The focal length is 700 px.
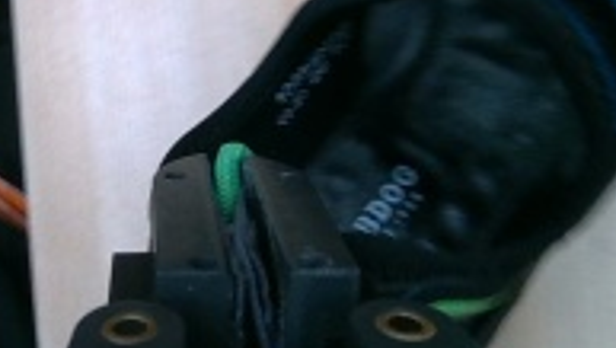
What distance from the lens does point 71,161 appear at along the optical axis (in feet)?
0.650

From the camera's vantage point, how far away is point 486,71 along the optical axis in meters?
0.125

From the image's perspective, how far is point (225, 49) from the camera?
0.201 meters

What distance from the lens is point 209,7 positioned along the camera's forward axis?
0.667 ft

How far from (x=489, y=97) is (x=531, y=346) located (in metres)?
0.089

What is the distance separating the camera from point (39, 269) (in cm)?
19.4

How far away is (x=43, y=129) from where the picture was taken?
0.655ft

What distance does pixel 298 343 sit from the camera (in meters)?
0.076

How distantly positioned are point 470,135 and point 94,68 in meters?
0.121

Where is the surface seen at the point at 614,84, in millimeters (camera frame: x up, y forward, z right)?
(14, 118, 46)

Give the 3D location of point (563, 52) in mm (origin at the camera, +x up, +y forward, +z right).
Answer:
(19, 116, 38)

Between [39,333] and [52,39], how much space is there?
8.9 cm

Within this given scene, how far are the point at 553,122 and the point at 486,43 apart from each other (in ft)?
0.055

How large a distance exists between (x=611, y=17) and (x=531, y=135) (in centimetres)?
2.1

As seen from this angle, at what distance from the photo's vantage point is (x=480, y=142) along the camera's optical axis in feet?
0.414

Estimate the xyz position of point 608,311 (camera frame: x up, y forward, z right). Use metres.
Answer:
(-0.034, 0.190, 0.072)

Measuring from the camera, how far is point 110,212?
0.196m

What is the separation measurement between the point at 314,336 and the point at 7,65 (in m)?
0.282
